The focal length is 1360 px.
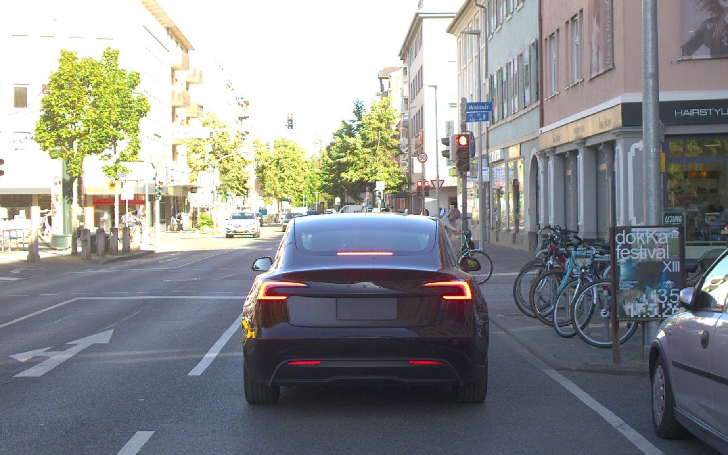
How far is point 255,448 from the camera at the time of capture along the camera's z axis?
8.60 m

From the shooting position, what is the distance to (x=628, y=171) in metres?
31.7

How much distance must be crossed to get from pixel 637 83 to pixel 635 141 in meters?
1.32

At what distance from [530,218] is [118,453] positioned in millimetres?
44975

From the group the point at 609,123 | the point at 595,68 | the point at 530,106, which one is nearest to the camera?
the point at 609,123

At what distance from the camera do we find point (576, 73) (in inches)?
1542

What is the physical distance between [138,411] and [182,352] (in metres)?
4.16

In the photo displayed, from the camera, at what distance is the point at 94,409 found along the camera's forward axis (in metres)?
10.3

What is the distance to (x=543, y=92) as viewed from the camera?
46054mm

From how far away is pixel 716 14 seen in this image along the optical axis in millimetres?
30566

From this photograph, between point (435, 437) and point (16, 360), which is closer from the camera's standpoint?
point (435, 437)

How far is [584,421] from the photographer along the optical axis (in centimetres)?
961

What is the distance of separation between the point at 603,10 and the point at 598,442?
27.4 meters

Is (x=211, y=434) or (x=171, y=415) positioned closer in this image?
(x=211, y=434)

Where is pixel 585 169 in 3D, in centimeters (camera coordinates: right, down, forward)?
(638, -167, 3905)

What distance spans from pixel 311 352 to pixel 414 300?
0.81 metres

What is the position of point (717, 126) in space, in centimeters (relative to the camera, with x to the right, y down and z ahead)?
(798, -226, 3062)

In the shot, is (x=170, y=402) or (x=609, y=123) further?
(x=609, y=123)

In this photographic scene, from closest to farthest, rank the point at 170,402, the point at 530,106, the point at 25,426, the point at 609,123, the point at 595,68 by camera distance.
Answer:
the point at 25,426
the point at 170,402
the point at 609,123
the point at 595,68
the point at 530,106

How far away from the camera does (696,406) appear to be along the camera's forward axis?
8.20 meters

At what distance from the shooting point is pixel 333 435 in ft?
29.8

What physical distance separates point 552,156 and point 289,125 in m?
27.2

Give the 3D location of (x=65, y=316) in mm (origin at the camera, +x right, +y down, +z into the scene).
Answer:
(-4299, 1274, 19583)
